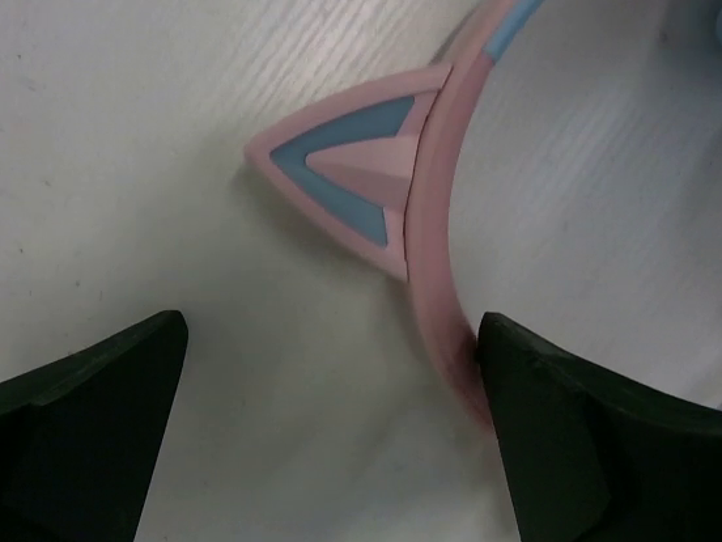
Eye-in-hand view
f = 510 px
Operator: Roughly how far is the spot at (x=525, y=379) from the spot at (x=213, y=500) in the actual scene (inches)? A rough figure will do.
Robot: 4
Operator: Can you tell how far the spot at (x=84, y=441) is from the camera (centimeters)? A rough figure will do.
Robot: 9
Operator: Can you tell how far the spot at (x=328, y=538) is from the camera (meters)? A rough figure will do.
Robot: 0.18
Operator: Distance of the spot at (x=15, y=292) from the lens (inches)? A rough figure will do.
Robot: 6
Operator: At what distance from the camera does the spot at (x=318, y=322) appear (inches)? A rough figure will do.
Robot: 6
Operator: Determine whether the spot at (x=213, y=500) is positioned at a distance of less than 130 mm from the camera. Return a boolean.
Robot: False
